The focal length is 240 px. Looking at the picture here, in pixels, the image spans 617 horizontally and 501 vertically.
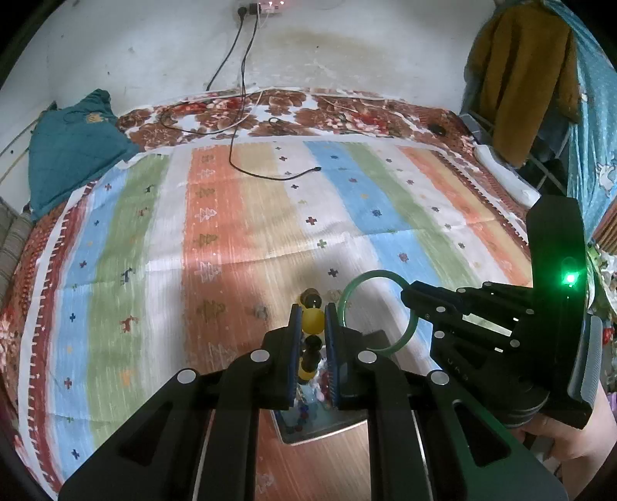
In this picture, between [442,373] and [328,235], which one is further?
[328,235]

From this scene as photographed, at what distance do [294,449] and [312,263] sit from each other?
0.268 metres

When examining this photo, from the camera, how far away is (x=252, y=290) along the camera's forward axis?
32.7 cm

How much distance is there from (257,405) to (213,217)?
0.394 meters

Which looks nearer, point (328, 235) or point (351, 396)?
point (351, 396)

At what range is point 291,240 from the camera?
39.3cm

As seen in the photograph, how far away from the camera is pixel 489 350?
0.321 feet

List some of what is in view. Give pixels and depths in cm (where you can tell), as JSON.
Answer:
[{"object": "floral sheet", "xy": [309, 112], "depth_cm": 75.1}, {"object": "black charging cable", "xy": [270, 175]}, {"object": "jewelry box", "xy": [320, 428], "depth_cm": 22.1}, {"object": "bangle", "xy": [369, 275]}, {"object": "teal cloth", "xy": [73, 147]}, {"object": "striped bedcover", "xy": [247, 216], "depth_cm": 41.6}]

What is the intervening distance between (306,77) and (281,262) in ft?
2.755

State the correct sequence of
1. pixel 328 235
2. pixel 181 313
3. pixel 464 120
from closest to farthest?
pixel 181 313
pixel 328 235
pixel 464 120

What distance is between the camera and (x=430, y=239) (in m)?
0.450

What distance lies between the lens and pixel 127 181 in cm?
42.9

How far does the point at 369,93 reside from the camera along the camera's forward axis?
0.881m

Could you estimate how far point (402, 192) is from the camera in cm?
54.4

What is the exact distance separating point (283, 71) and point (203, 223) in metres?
0.753

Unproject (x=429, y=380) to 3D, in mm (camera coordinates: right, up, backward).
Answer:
(38, -41, -63)

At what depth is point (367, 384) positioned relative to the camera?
6.7cm

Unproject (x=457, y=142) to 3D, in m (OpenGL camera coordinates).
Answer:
(0.676, 0.525, -0.868)
